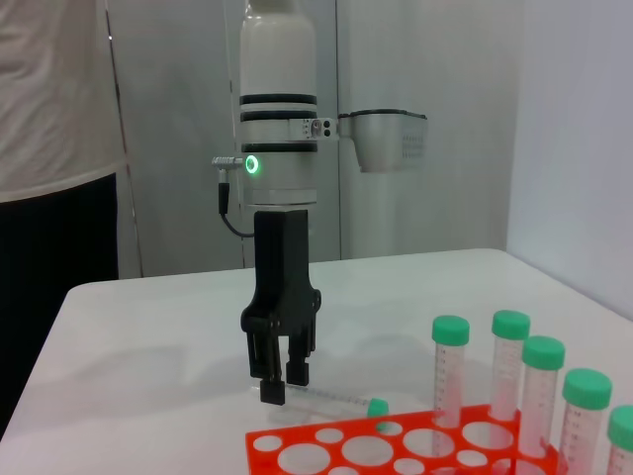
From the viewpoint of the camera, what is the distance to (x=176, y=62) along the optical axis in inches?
63.50

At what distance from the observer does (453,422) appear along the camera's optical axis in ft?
1.217

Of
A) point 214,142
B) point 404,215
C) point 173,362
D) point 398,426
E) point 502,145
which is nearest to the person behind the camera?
point 398,426

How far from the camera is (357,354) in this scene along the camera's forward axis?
0.583m

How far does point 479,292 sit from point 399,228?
0.612 metres

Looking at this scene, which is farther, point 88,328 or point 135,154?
point 135,154

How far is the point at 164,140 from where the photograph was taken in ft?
5.519

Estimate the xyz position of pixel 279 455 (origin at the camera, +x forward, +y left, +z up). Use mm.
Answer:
(360, 26, -129)

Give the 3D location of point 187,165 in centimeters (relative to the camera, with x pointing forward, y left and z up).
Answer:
(171.0, 38.6, 21.0)

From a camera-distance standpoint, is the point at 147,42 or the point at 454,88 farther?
the point at 147,42

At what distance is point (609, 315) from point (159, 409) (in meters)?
0.489

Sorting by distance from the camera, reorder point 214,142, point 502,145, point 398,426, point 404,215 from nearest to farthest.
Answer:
1. point 398,426
2. point 502,145
3. point 404,215
4. point 214,142

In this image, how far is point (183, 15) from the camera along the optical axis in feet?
5.163

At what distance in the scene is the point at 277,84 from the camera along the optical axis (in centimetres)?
39.1

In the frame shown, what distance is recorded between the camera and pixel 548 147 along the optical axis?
0.789 meters

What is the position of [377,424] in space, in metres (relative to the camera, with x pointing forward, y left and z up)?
(0.385, -0.035, -0.118)

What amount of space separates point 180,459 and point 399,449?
168 mm

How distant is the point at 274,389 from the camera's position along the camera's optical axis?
45.1 cm

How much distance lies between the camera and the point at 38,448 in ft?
1.455

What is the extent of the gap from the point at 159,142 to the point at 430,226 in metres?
0.870

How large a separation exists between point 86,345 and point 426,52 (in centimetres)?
82.2

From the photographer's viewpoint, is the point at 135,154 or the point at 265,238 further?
the point at 135,154

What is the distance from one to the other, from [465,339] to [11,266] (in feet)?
2.626
